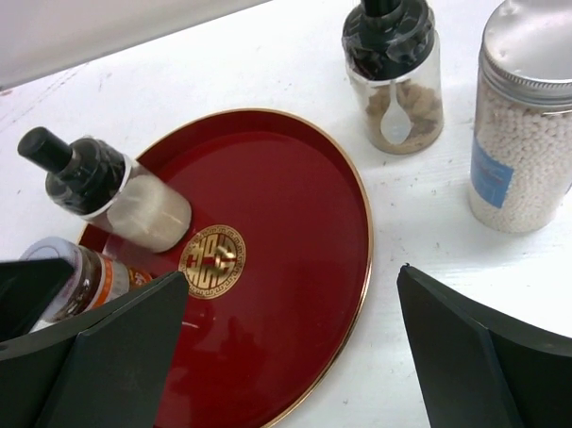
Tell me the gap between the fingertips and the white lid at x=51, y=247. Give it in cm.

About 22.1 centimetres.

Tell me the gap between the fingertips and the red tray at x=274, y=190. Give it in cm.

About 20.3 centimetres.

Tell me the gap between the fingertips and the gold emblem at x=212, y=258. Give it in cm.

About 20.4 centimetres.

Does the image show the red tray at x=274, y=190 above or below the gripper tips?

Above.

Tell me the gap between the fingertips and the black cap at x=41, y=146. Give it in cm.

About 21.1 centimetres.

